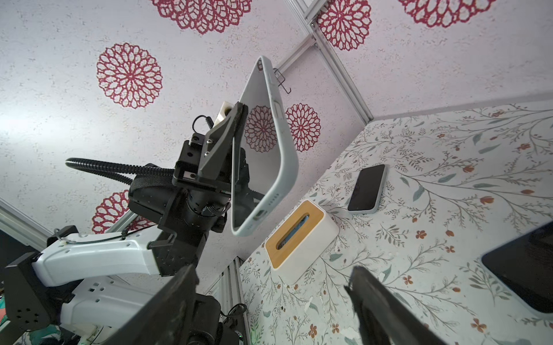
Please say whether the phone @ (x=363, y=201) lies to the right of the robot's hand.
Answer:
yes
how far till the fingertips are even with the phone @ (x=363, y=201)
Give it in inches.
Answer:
12.8 in
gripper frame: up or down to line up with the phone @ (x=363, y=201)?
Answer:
down
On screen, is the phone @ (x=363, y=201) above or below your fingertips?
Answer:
above
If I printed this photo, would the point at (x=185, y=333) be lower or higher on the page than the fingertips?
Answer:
lower
